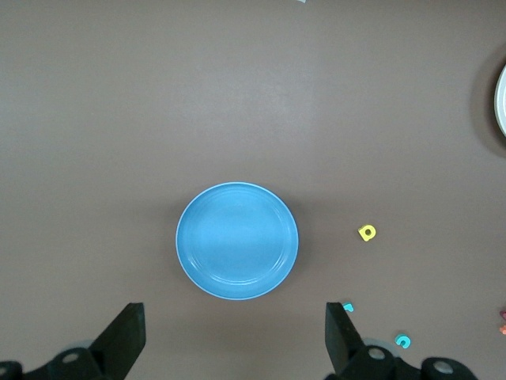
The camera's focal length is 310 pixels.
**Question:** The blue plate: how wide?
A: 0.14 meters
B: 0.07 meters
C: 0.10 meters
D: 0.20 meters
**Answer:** D

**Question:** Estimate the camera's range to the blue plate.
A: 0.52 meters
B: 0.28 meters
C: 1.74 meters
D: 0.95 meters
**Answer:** A

